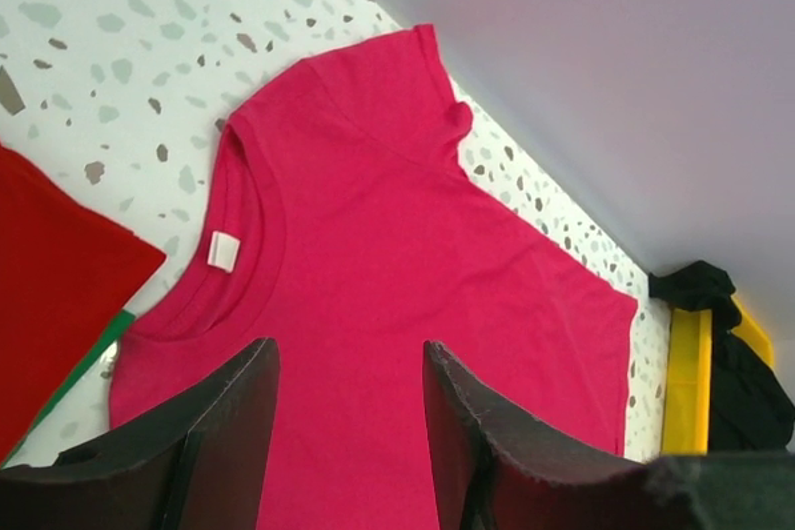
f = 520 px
Query: Which way does the cloth at (39, 272) travel if it's shoved outward, away from the photo's middle, left or right?
Result: left
Query: If you stood behind the camera looking the way it points, which hand would be on the side of the cloth at (39, 272): left or right?
Result: left
